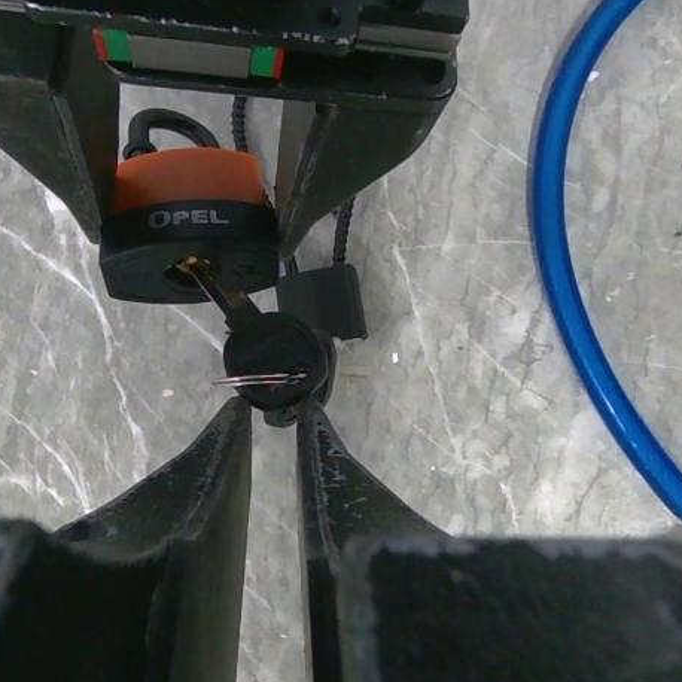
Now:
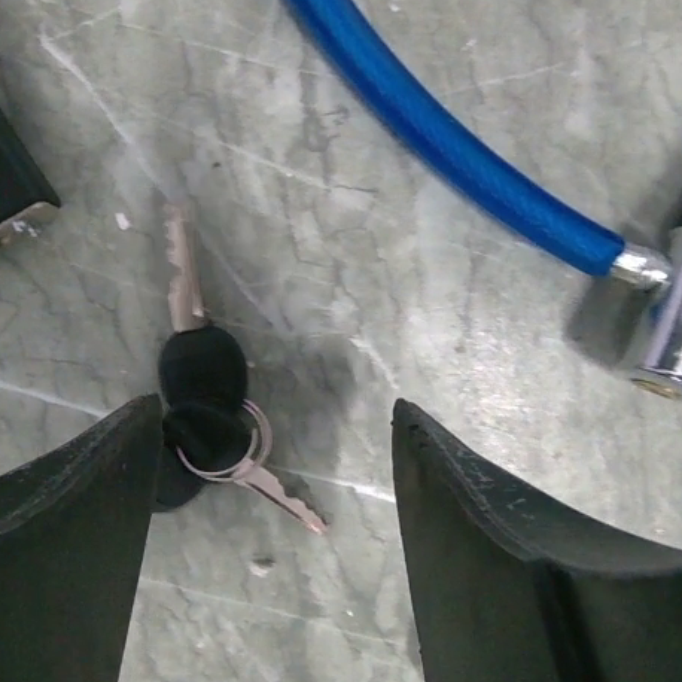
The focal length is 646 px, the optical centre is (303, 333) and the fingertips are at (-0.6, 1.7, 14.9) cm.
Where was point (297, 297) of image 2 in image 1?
[476, 442]
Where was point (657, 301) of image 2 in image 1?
out of view
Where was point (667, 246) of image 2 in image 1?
out of view
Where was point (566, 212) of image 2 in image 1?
[673, 470]
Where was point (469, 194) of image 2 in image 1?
[610, 429]
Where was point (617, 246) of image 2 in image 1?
out of view
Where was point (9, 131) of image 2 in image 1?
[357, 295]
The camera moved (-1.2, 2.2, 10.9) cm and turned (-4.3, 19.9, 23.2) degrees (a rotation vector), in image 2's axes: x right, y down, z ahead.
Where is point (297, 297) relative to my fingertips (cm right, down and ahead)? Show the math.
In image 1: (476, 442)
Lens distortion: small
Without the rotation = (476, 442) rotated by (4.3, -19.9, -23.2) degrees = (271, 361)
Parallax in y = 361 − 297 = 64 px
Pixels from centre = 361 − 333 = 28 px
Depth = (focal length × move down − pixels from centre × move ahead) ÷ parallax = (646 × 2.2 − 28 × 10.9) ÷ 64 = (1421.2 − 305.2) ÷ 64 = 1116 ÷ 64 = 17.4 cm
Right of the camera = (x − centre x) × depth ÷ focal length = (297 − 303) × 17.4 ÷ 646 = -0.2 cm
Down from the camera = (y − centre y) × depth ÷ focal length = (297 − 333) × 17.4 ÷ 646 = -1.0 cm
Offset = (right, down, depth) − fingertips = (-0.2, -1.0, 17.4) − (-0.6, 1.7, 14.9) = (0.4, -2.7, 2.5) cm
Would the fingertips close on that exact spot? no
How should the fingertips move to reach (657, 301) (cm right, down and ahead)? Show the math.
In image 1: out of view, so can't triangulate
Depth by eye ≈ 16.0 cm
Right of the camera = (x − centre x) × depth ÷ focal length = (657 − 303) × 16.0 ÷ 646 = 8.8 cm
Down from the camera = (y − centre y) × depth ÷ focal length = (301 − 333) × 16.0 ÷ 646 = -0.8 cm
Offset = (right, down, depth) − fingertips = (8.8, -0.8, 16.0) − (-0.6, 1.7, 14.9) = (9.4, -2.5, 1.1) cm
Would the fingertips close on that exact spot? no
